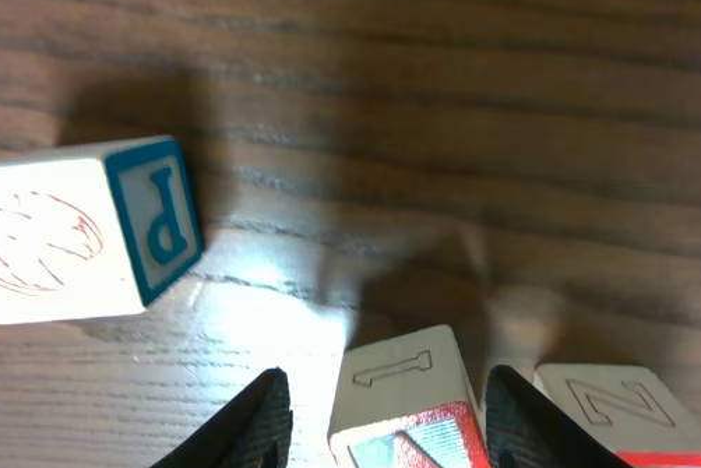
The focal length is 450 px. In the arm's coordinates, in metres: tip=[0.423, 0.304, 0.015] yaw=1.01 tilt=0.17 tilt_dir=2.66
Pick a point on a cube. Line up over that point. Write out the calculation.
Cube: pixel (404, 432)
Spot straight below the gripper: (381, 403)
Offset right in the picture: about 0.005 m
Offset up in the picture: about -0.002 m
Picture right, in the arm's axes = (cos(yaw), sin(yaw)) = (cos(1.01), sin(1.01)) = (0.532, 0.847)
Picture up, in the arm's axes = (-sin(yaw), cos(yaw)) = (-0.847, 0.532)
Move = offset right * picture right + offset up * picture up = 0.005 * (0.532, 0.847) + (-0.002) * (-0.847, 0.532) = (0.004, 0.003) m
Goal = tip + move = (0.423, 0.304) + (0.004, 0.003) = (0.427, 0.307) m
Distance to move = sqrt(0.004^2 + 0.003^2) = 0.005 m
Lined up before the move (within 0.02 m)? 0.005 < 0.02, so yes
